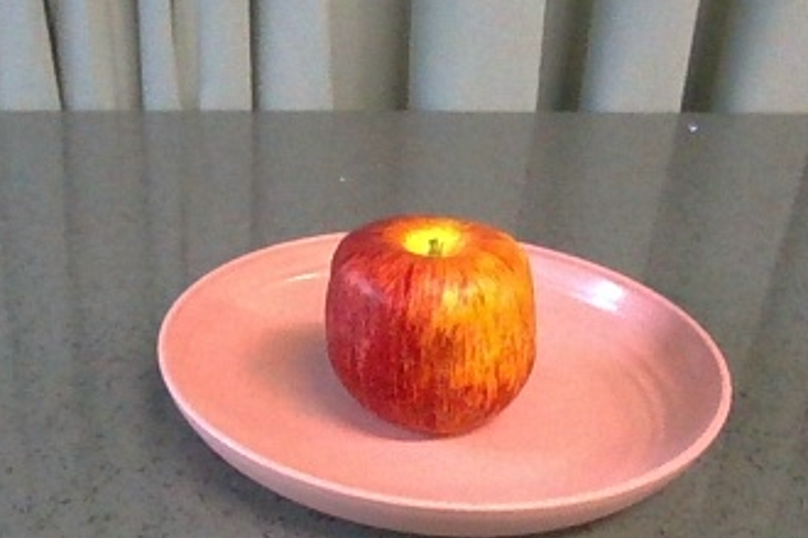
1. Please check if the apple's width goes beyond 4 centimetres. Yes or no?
Yes
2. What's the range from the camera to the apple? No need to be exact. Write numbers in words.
Thirty centimetres
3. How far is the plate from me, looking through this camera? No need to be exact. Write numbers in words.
Thirty-four centimetres
